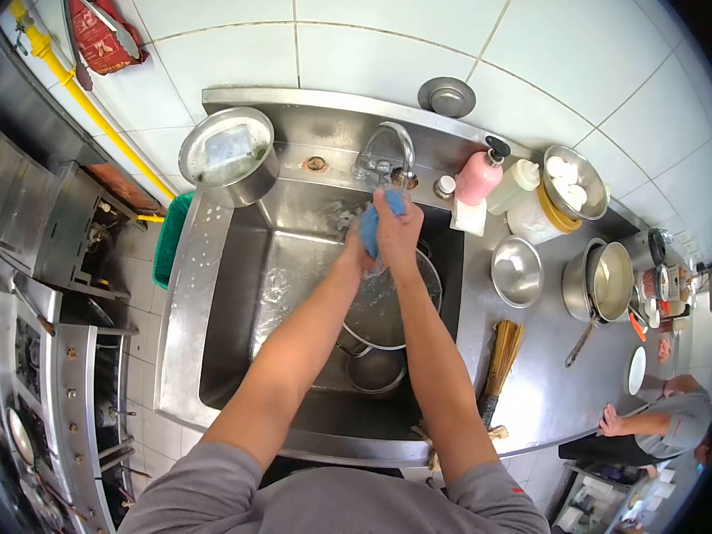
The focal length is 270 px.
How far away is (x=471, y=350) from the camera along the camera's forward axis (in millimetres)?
534

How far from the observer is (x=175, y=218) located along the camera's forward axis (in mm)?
885

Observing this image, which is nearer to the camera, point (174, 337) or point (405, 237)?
point (405, 237)

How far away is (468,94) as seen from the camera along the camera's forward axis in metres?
0.396

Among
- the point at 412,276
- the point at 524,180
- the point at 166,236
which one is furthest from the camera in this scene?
the point at 166,236

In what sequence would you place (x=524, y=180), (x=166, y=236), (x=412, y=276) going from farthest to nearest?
(x=166, y=236) → (x=524, y=180) → (x=412, y=276)

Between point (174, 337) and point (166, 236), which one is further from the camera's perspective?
point (166, 236)

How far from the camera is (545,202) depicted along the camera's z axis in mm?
459

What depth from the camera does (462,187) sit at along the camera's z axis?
1.801 ft

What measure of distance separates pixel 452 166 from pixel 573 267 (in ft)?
1.437

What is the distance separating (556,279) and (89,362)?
67.28 inches

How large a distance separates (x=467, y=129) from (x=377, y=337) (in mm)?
499

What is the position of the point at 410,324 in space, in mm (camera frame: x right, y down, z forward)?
(80, 83, 387)

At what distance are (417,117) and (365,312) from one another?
1.458ft

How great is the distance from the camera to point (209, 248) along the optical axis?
513mm

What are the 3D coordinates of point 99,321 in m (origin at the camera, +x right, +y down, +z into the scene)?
(-1.336, 0.285, 0.932)

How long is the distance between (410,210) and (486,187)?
0.237 metres

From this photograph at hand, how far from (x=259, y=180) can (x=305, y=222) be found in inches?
14.21

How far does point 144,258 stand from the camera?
1.280 metres

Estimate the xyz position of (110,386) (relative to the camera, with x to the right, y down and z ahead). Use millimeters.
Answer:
(-1357, 677, 944)

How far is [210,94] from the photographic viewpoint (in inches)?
16.67

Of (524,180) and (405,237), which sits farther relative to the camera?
(524,180)

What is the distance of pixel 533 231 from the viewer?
1.740ft
